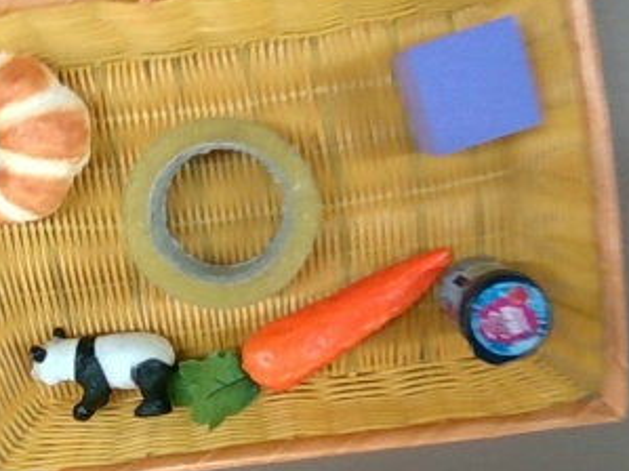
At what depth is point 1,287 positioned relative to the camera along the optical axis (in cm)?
50.5

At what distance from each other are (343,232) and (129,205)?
136 mm

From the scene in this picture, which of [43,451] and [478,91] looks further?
[43,451]

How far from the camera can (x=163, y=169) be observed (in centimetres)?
46.0

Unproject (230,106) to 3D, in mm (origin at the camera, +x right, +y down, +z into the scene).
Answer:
(-52, -79, 504)

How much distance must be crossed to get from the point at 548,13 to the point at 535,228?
5.00 inches

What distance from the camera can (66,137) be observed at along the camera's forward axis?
0.46 meters

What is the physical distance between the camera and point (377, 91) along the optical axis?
0.51 meters

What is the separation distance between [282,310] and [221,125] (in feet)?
0.42

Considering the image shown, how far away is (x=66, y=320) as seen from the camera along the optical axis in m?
0.52

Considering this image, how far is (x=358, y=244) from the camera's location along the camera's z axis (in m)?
0.52

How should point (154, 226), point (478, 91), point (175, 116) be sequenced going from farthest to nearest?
1. point (175, 116)
2. point (154, 226)
3. point (478, 91)

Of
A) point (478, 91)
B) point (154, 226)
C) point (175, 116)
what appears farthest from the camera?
point (175, 116)

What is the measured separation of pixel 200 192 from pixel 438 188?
0.15 m

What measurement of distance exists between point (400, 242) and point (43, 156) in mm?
222

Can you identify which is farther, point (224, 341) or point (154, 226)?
point (224, 341)

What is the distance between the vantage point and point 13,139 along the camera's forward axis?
0.45 meters

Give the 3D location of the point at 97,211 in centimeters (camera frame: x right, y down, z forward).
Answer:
(-13.6, -1.5, 50.9)

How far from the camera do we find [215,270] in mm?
499

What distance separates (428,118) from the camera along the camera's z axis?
446mm

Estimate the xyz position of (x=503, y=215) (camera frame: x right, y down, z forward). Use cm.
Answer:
(11.8, -1.2, 51.5)

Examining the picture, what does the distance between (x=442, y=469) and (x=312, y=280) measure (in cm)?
15.6

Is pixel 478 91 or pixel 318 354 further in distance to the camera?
pixel 318 354
